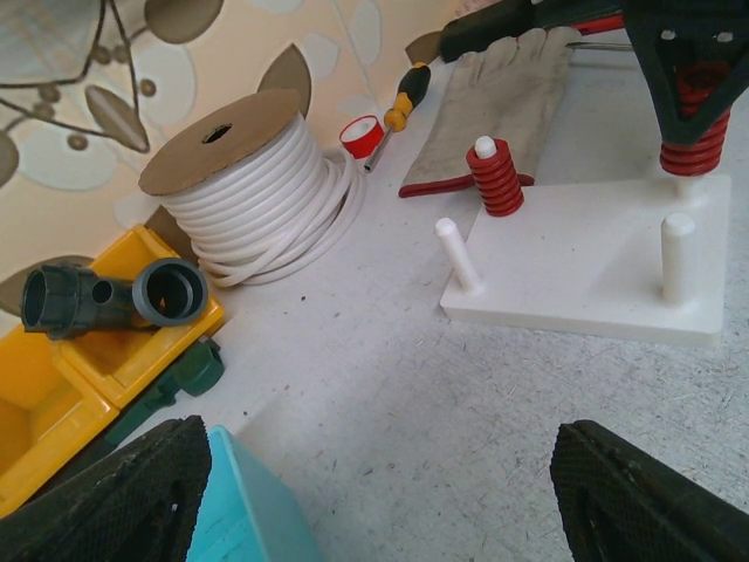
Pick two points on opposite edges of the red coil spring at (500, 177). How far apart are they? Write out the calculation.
Physical size ≈ 2.6 cm
Edges: (478, 185), (515, 173)
Size in pixels = sqrt((515 - 478)^2 + (185 - 173)^2) = 39 px
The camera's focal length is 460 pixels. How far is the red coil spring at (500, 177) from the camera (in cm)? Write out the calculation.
Depth = focal length * physical size / size in pixels = 460 * 2.6 / 39 = 30.7 cm
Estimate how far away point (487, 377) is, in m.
0.281
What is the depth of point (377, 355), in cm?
33.2
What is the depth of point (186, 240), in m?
0.519
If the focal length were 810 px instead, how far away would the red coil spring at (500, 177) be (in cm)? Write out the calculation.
Depth = focal length * physical size / size in pixels = 810 * 2.6 / 39 = 54.0 cm
